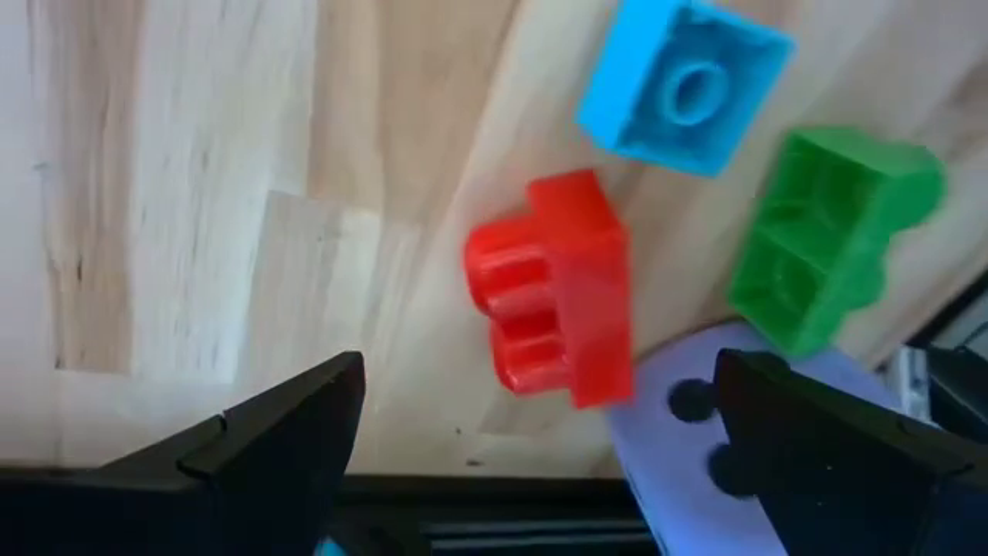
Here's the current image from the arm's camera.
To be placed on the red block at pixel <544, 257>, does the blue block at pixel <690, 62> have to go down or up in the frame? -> down
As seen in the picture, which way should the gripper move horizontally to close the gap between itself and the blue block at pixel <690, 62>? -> right
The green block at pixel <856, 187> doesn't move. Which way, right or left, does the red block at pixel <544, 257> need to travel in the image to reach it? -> right
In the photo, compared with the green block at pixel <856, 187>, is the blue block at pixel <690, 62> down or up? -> up
